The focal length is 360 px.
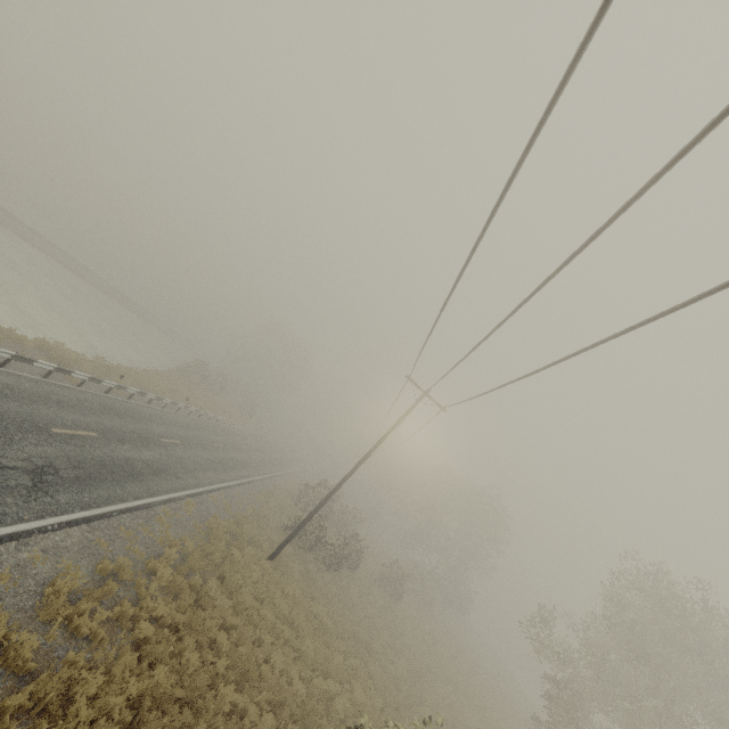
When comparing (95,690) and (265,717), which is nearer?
(95,690)

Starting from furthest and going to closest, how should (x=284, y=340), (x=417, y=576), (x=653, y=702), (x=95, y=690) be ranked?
(x=284, y=340)
(x=417, y=576)
(x=653, y=702)
(x=95, y=690)

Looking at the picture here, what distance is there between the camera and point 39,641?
656cm

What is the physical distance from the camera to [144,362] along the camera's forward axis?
34.9m

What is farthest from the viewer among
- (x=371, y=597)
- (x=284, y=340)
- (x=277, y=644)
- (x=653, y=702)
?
(x=284, y=340)

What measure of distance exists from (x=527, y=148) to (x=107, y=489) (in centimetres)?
1517

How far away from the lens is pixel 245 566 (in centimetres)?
1591

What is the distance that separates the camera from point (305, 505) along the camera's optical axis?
3056cm

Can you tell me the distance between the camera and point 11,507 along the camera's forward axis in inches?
351

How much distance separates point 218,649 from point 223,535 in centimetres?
567

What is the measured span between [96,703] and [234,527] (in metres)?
10.9

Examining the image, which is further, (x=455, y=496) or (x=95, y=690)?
(x=455, y=496)

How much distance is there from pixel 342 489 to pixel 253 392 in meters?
22.9

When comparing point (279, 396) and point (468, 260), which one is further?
point (279, 396)

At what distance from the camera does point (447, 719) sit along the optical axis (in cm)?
1897

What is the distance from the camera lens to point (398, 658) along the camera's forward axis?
19609 millimetres

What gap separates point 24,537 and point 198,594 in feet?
18.4

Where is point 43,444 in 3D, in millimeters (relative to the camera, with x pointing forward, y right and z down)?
(11719, -10309, 2582)

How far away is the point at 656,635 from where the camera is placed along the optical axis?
59.3 feet
